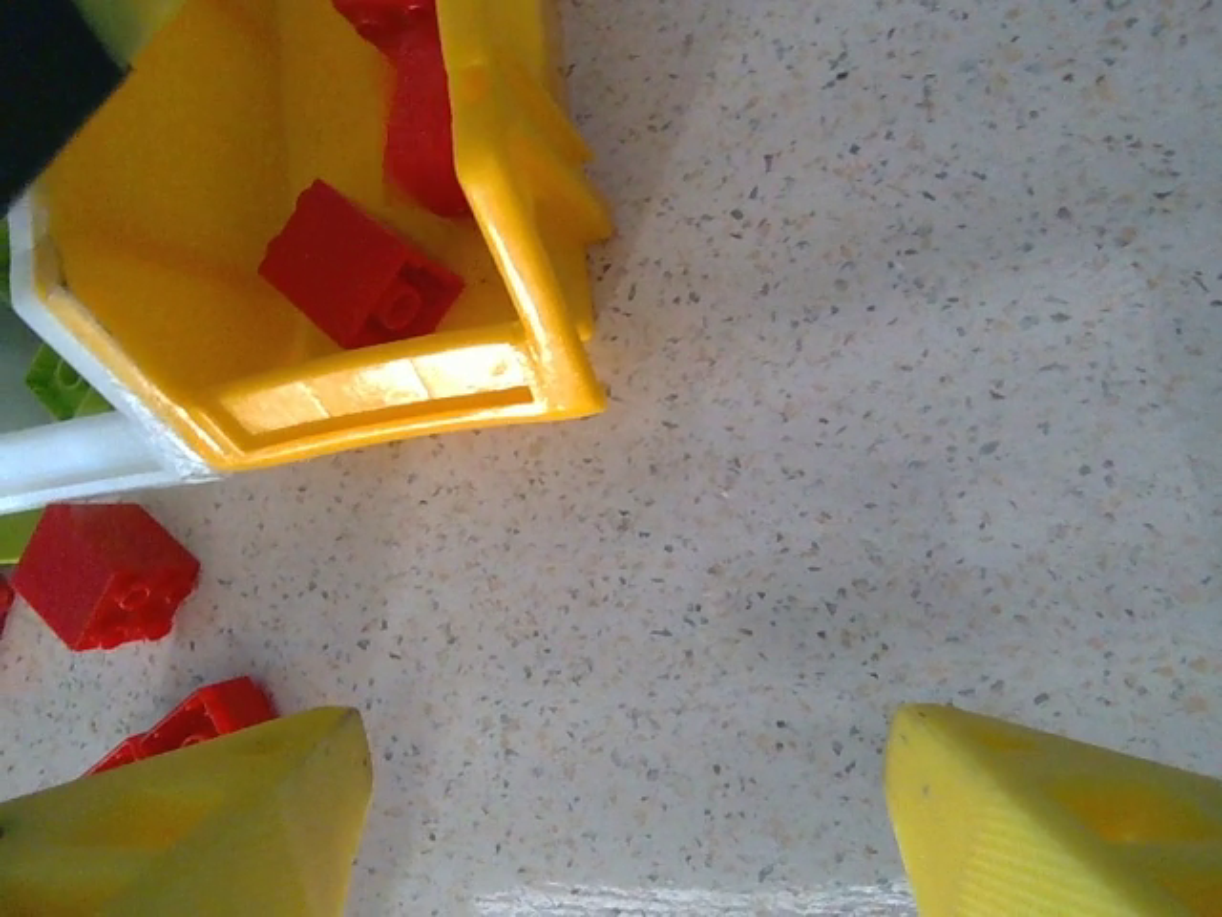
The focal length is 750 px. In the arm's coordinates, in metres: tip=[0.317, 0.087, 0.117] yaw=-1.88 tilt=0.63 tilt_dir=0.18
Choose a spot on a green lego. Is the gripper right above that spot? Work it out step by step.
Green lego: pixel (54, 383)
Where the gripper would land: (758, 634)
Error right in the picture ≈ -0.249 m
Error up in the picture ≈ 0.084 m
Picture right, in the arm's axes = (cos(yaw), sin(yaw)) = (cos(-1.88), sin(-1.88)) = (-0.304, -0.953)
Picture up, in the arm's axes = (-sin(yaw), cos(yaw)) = (0.953, -0.304)
Move = error right × picture right + error up × picture up = -0.249 × (-0.304, -0.953) + 0.084 × (0.953, -0.304) = (0.156, 0.212) m
Goal = tip + move = (0.317, 0.087) + (0.156, 0.212) = (0.473, 0.299) m
Distance to move = √(0.156² + 0.212²) = 0.263 m
Lined up (within 0.02 m)? 0.263 ≥ 0.02, so no
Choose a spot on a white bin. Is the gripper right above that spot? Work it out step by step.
White bin: pixel (86, 459)
Where the gripper would land: (758, 634)
Error right in the picture ≈ -0.191 m
Error up in the picture ≈ 0.050 m
Picture right, in the arm's axes = (cos(yaw), sin(yaw)) = (cos(-1.88), sin(-1.88)) = (-0.304, -0.953)
Picture up, in the arm's axes = (-sin(yaw), cos(yaw)) = (0.953, -0.304)
Move = error right × picture right + error up × picture up = -0.191 × (-0.304, -0.953) + 0.050 × (0.953, -0.304) = (0.106, 0.167) m
Goal = tip + move = (0.317, 0.087) + (0.106, 0.167) = (0.423, 0.254) m
Distance to move = √(0.106² + 0.167²) = 0.198 m
Lined up (within 0.02 m)? 0.198 ≥ 0.02, so no
